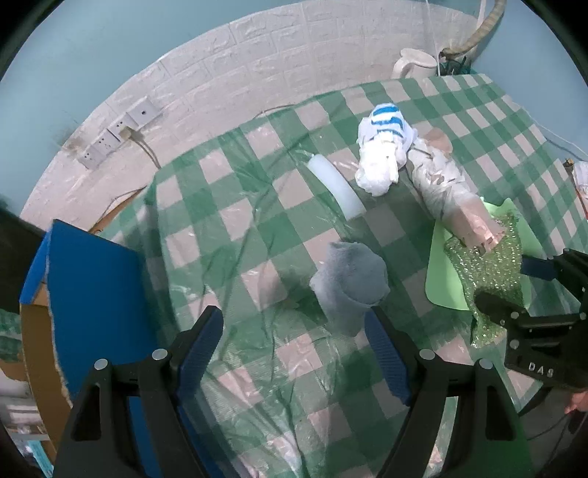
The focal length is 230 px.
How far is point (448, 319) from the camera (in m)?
0.15
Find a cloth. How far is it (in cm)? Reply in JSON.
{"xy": [350, 282], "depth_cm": 12.8}
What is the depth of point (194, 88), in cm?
47.6
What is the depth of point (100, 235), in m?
0.23
